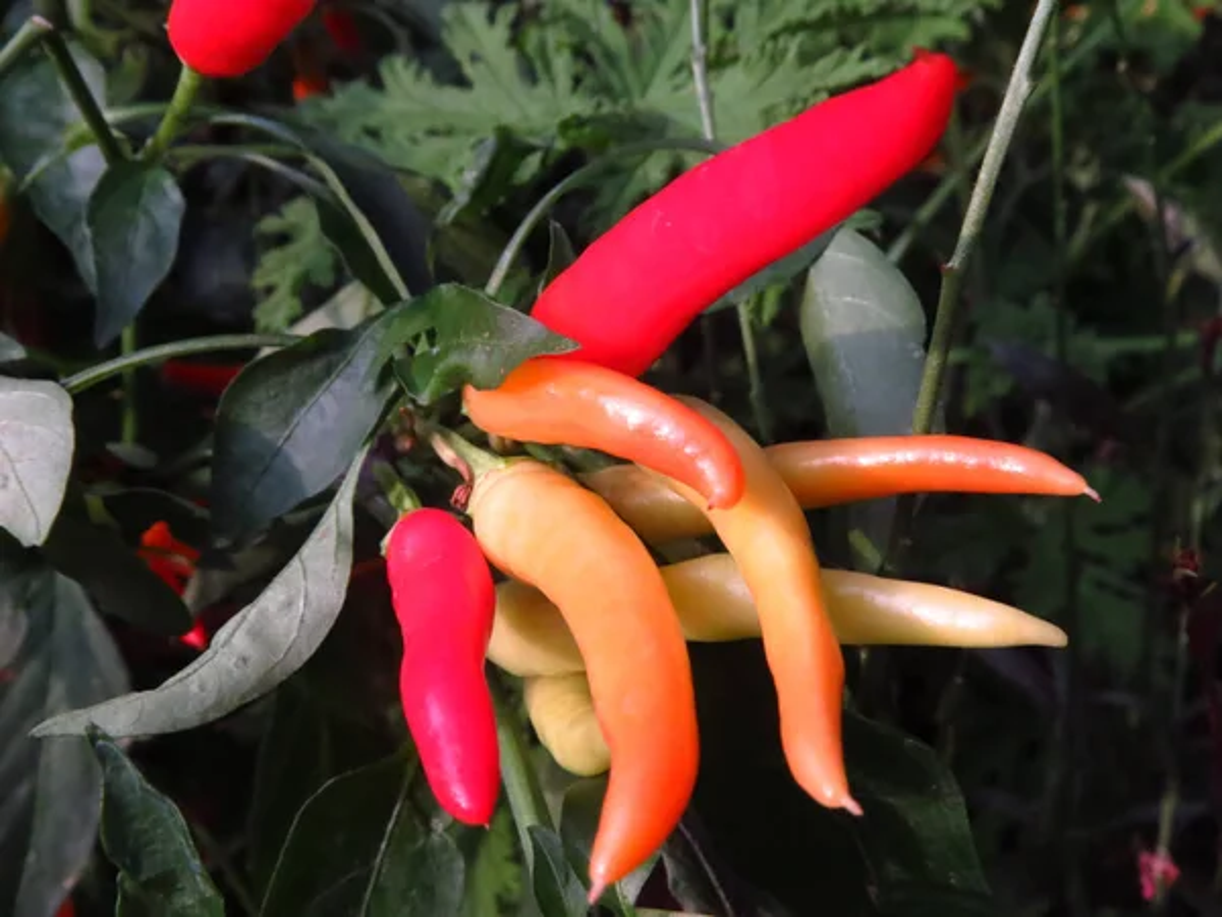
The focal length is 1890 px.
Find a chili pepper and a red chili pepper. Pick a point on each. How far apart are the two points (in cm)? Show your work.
Chili pepper: pixel (738, 616), depth ≈ 30.4 cm
Red chili pepper: pixel (744, 217), depth ≈ 29.2 cm
Gap in the image plane ≈ 6.2 cm
Depth gap = 30.4 - 29.2 = 1.2 cm
Straight-line distance = sqrt(gap in the image plane^2 + depth gap^2) = sqrt(6.2^2 + 1.2^2) = 6.3 cm
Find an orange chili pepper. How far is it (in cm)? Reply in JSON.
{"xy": [850, 477], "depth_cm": 30.4}
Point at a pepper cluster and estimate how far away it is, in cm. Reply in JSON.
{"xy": [681, 490], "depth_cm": 30.5}
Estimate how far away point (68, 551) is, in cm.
34.9
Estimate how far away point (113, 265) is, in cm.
37.7
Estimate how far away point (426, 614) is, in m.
0.287
